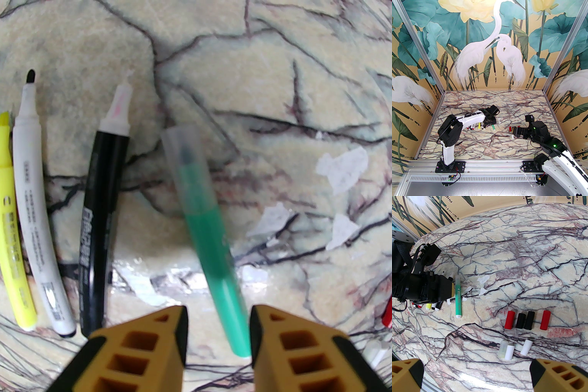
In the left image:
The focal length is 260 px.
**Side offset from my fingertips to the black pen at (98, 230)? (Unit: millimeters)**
Left: 43 mm.

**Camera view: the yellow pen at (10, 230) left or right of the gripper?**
Left.

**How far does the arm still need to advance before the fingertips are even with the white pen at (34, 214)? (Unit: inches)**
~0.6 in.

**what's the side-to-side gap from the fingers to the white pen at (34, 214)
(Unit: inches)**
Left: 3.0 in.

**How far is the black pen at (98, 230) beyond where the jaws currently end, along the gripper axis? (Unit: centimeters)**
~1.7 cm.

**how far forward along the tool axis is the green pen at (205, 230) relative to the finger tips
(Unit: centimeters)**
~2.4 cm.

